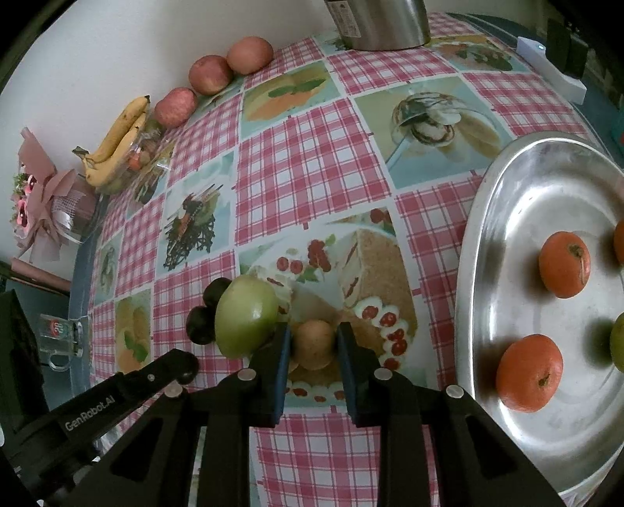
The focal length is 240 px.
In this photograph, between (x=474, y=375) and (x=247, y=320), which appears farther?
(x=247, y=320)

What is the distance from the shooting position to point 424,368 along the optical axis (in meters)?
0.11

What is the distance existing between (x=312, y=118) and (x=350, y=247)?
135 mm

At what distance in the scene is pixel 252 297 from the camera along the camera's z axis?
0.13 m

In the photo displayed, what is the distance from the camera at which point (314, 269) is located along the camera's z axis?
0.496ft

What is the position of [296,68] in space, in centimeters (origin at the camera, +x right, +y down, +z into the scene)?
(-1.9, -26.2, 23.2)

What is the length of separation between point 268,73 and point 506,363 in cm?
40.1

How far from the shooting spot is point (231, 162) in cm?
21.6

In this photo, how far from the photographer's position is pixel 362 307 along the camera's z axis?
13.3 cm

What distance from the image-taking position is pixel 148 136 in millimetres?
303

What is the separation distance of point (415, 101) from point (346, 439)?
0.842 ft

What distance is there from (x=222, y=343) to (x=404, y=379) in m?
0.10

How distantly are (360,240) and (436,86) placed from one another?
0.17 m

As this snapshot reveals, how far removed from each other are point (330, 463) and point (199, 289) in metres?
0.17

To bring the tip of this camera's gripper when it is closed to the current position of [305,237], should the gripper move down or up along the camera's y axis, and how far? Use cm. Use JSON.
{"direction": "up", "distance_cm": 5.7}

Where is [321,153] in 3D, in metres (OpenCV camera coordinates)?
(0.008, -0.090, 0.173)

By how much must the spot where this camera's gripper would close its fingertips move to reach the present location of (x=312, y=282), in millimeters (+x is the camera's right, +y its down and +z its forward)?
(0, -27, 20)

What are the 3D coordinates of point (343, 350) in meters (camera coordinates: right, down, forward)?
(0.014, 0.036, 0.100)

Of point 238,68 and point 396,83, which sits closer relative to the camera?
point 396,83

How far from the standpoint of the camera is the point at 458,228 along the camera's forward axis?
121 millimetres

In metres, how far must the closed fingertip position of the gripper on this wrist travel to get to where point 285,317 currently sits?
0.03

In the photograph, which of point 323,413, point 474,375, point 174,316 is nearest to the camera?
point 474,375

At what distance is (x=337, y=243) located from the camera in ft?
0.49

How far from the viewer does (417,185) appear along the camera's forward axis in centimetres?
13.7

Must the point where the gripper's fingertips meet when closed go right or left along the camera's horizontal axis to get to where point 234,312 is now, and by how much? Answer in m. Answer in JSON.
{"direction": "left", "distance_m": 0.044}

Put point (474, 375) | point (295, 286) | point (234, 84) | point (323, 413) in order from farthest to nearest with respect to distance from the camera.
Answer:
point (234, 84) → point (295, 286) → point (323, 413) → point (474, 375)

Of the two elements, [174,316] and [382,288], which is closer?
[382,288]
